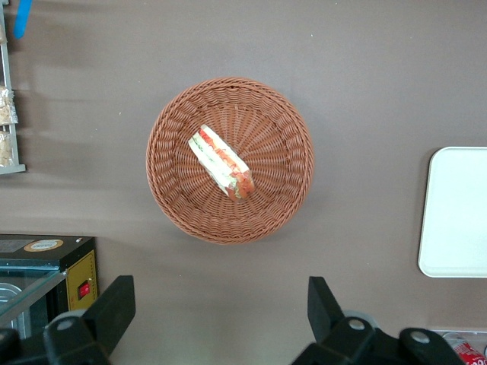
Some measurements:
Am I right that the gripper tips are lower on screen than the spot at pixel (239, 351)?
no

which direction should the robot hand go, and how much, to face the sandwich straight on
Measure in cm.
3 to the left; 4 up

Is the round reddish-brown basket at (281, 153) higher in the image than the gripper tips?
yes

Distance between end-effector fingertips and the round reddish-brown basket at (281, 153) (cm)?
42

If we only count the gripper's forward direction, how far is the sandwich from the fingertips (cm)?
31

